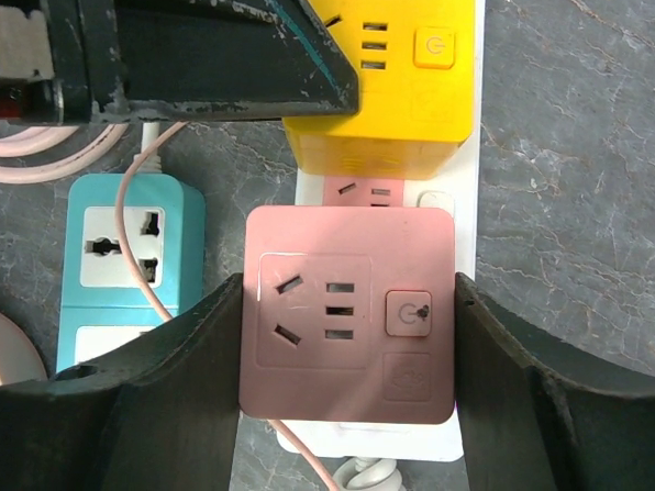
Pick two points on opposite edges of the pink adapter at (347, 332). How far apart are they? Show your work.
True size ≈ 5.7 cm
Endpoints: (345, 421), (352, 207)
Size in the image = √((352 − 345)² + (421 − 207)²) = 214 px
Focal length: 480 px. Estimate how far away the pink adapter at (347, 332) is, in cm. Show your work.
Distance from the camera = focal length × true size / size in the image = 480 × 5.7 / 214 = 12.8 cm
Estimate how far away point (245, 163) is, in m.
0.232
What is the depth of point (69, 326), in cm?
19.2
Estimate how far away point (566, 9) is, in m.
0.245
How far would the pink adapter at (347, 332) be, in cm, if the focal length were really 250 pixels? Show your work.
Distance from the camera = focal length × true size / size in the image = 250 × 5.7 / 214 = 6.7 cm
